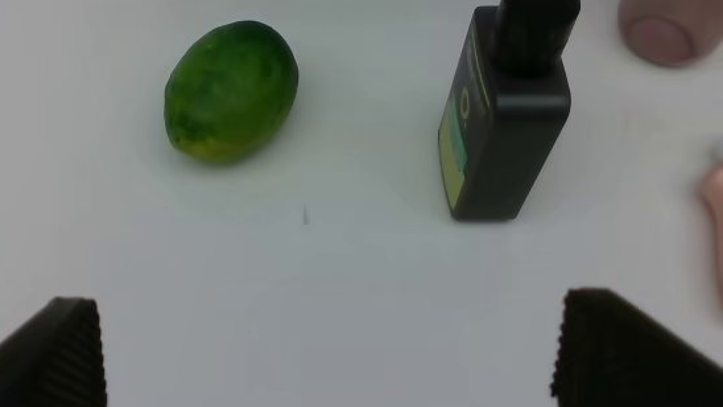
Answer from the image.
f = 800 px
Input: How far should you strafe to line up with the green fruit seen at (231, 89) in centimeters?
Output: left 3.9 centimeters
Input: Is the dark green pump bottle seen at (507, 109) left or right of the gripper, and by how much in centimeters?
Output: right 8.4 centimeters
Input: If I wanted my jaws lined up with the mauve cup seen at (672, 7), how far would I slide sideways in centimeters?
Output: right 20.9 centimeters
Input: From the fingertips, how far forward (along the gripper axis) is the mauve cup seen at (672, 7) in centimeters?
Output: 35.2 centimeters
